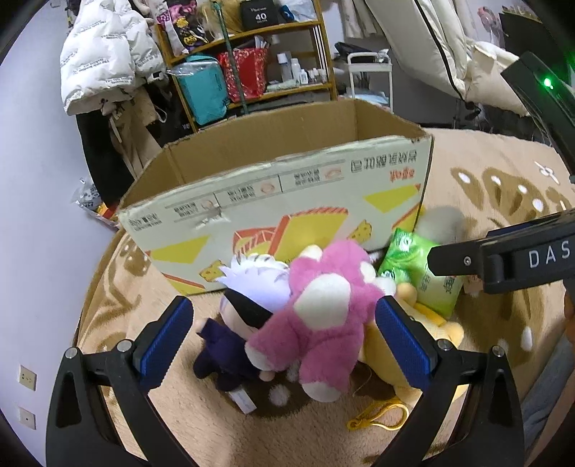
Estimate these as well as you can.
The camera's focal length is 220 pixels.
<question>please estimate depth for the white trolley @ (371, 68)</question>
<answer>The depth is 64.0 cm.</answer>
<question>quick q: the cluttered shelf @ (252, 61) under 170 cm from the cam?</question>
<answer>yes</answer>
<question>Find the depth of the pink plush @ (323, 309).</question>
<answer>Close to 12.4 cm.</answer>
